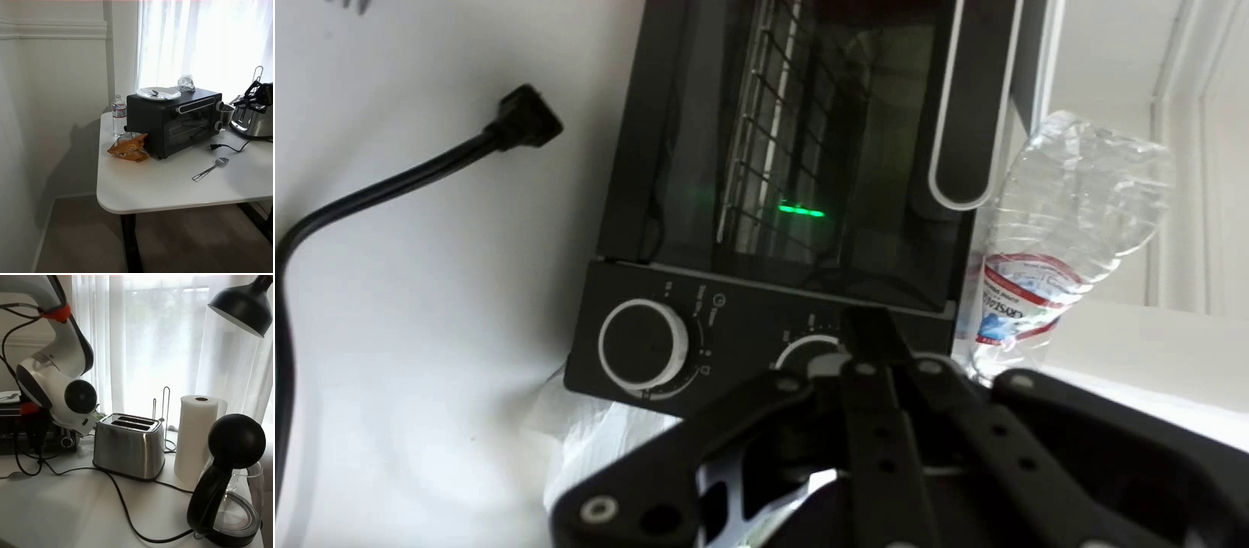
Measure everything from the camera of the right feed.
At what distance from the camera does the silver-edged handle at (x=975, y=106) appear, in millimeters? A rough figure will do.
249 mm, roughly.
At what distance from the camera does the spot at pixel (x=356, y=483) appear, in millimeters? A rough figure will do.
226 mm, roughly.
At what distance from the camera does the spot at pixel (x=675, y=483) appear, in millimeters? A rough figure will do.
90 mm, roughly.
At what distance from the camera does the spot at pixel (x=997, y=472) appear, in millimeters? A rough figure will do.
86 mm, roughly.
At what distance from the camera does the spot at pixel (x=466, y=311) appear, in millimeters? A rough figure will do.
258 mm, roughly.
